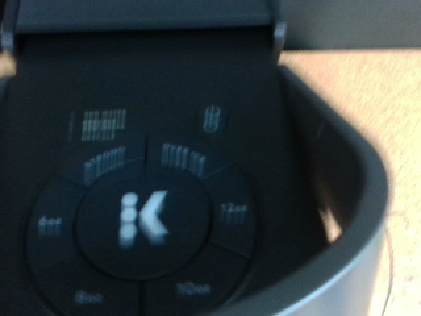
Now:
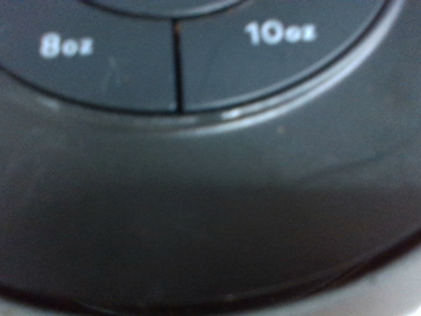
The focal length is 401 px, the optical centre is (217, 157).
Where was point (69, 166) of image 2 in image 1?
out of view
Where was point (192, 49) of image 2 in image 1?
out of view
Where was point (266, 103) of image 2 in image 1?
out of view
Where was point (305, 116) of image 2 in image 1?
out of view
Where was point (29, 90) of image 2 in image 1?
out of view
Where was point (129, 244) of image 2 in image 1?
out of view
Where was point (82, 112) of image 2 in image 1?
out of view
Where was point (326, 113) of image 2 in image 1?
out of view
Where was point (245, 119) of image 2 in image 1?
out of view
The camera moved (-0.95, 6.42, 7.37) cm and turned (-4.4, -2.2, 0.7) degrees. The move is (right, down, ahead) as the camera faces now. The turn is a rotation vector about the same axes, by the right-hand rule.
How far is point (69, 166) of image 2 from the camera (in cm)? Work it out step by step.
Same point in image 1: out of view, so can't triangulate
Depth by eye ≈ 4.5 cm
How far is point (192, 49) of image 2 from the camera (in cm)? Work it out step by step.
Same point in image 1: out of view, so can't triangulate
Depth by eye ≈ 5.0 cm
